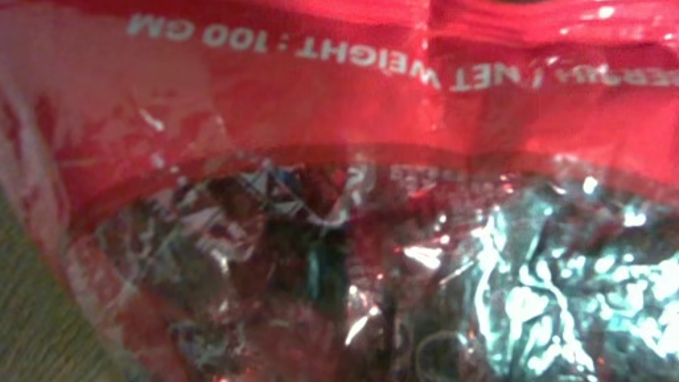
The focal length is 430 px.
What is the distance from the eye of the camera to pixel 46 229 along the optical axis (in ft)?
0.300

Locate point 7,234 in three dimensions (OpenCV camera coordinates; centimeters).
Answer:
(-6.9, 0.9, 9.3)

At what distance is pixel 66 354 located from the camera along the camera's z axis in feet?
0.359

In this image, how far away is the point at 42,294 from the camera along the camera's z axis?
0.100 m

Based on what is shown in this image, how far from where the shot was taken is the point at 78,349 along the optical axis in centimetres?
10.8

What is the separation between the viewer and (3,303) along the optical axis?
103mm

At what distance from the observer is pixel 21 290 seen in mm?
100

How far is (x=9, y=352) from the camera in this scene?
4.39 inches

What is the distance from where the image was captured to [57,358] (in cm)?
11.1

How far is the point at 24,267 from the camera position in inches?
3.81

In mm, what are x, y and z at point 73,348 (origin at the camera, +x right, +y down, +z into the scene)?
(-65, 39, 108)
